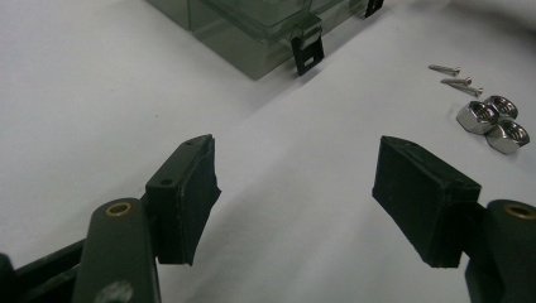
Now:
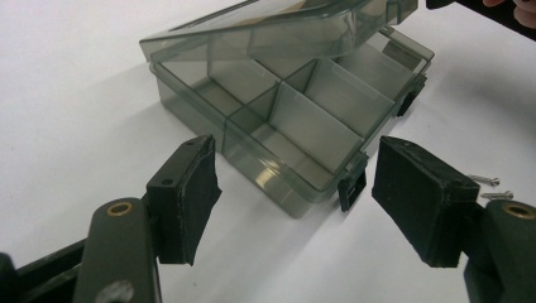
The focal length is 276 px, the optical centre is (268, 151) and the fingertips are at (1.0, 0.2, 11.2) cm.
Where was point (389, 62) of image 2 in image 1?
out of view
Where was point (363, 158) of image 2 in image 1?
[315, 21]
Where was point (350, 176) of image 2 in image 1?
[304, 36]
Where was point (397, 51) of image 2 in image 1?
out of view
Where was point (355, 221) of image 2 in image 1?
[314, 88]
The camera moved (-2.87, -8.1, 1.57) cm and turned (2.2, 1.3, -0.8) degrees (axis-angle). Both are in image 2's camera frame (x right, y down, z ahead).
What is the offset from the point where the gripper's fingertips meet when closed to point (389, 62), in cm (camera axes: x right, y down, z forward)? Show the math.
Same point in image 1: out of view, so can't triangulate
Depth by eye ≈ 22.0 cm
Right of the camera ≈ 9.8 cm
Down from the camera ≈ -7.2 cm
Offset = (right, down, depth) − fingertips = (9.8, -7.2, 22.0) − (1.0, 0.2, 11.2) = (8.8, -7.4, 10.8) cm
If I closed now, would that point be between the fingertips? no
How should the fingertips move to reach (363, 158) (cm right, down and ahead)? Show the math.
Same point in image 1: (315, 21)
Lens distortion: small
Corrected for the turn = (315, 21) rotated by (-2.2, -1.3, 0.8) degrees = (310, 35)
Disparity in y = 35 − 158 = -123 px
Pixels from centre = 35 − 151 = -116 px
Depth = (focal length × move down − pixels from centre × move ahead) / disparity = (276 × (-8.1) − (-116) × 1.57) / (-123) = (-2235.6 − (-182.12)) / (-123) = -2053.48 / (-123) = 16.7 cm
Right of the camera = (x − centre x) × depth / focal length = (363 − 268) × 16.7 / 276 = 5.7 cm
Down from the camera = (y − centre y) × depth / focal length = (158 − 151) × 16.7 / 276 = 0.4 cm
Offset = (right, down, depth) − fingertips = (5.7, 0.4, 16.7) − (1.0, 0.2, 11.2) = (4.7, 0.2, 5.5) cm
If I closed now, would that point be between the fingertips? no
